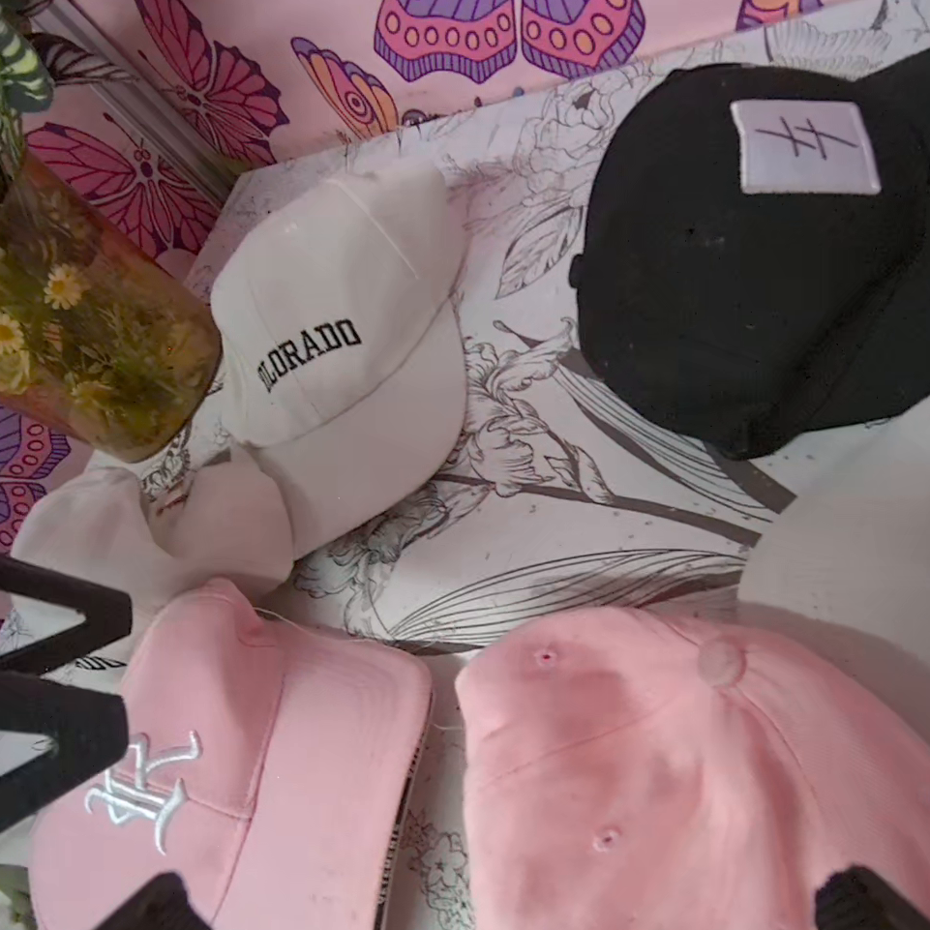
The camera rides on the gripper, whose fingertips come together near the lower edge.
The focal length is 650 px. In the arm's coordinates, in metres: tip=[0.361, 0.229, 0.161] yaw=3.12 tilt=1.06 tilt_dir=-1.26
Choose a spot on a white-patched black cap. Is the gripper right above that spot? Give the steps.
White-patched black cap: at (749, 271)
Going straight down, the gripper lands at: (715, 921)
Offset right in the picture ≈ 0.046 m
Offset up in the picture ≈ 0.190 m
Picture right, in the arm's axes = (cos(yaw), sin(yaw)) = (cos(3.12), sin(3.12)) = (-1.000, 0.022)
Picture up, in the arm's axes = (-sin(yaw), cos(yaw)) = (-0.022, -1.000)
Move = offset right × picture right + offset up × picture up = 0.046 × (-1.000, 0.022) + 0.190 × (-0.022, -1.000) = (-0.050, -0.189) m
New position = tip + move = (0.361, 0.229) + (-0.050, -0.189) = (0.311, 0.040) m
Distance to move = √((-0.050)² + (-0.189)²) = 0.196 m
Lined up (within 0.02 m)? 0.196 ≥ 0.02, so no
